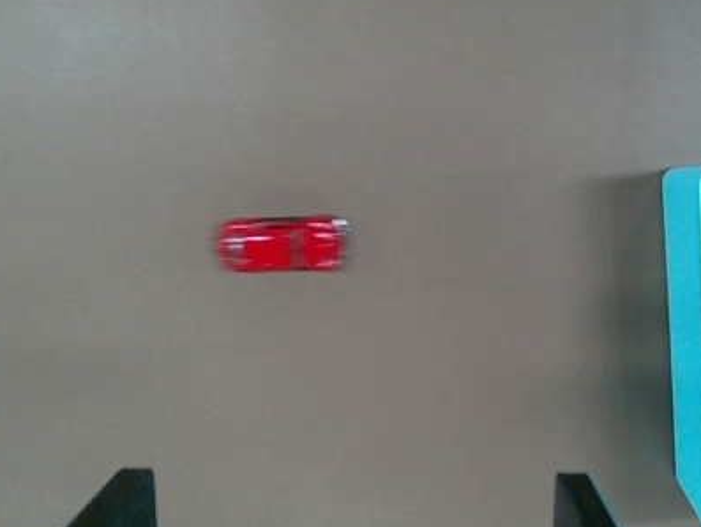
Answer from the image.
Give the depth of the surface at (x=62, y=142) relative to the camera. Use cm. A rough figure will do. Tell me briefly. Looking through the camera, the surface at (x=62, y=142) is about 61cm away.
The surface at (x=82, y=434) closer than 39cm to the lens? Nope
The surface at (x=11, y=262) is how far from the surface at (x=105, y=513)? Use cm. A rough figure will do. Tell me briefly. Taking depth into account, the surface at (x=105, y=513) and the surface at (x=11, y=262) are 57cm apart.
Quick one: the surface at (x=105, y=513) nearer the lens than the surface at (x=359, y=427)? Yep
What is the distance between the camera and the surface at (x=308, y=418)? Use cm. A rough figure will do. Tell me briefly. The range from the camera to the surface at (x=308, y=418) is 65cm.
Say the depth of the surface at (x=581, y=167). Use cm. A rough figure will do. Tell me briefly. Measured from the camera, the surface at (x=581, y=167) is 58cm away.
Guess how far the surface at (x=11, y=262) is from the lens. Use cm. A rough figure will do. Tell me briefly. From the viewpoint of this photo, the surface at (x=11, y=262) is 64cm away.
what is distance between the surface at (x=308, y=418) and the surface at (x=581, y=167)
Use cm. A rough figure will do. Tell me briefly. The distance from the surface at (x=308, y=418) to the surface at (x=581, y=167) is 34cm.
